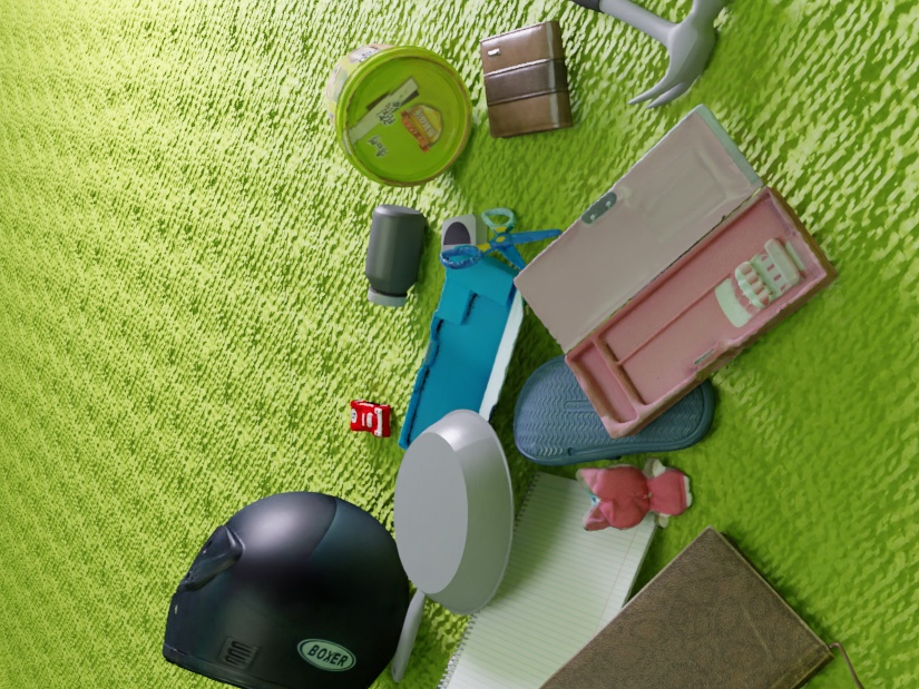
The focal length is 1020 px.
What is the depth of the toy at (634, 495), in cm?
91.8
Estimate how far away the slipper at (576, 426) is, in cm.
93.1
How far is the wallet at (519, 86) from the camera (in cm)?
99.4
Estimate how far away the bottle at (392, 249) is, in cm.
115.6
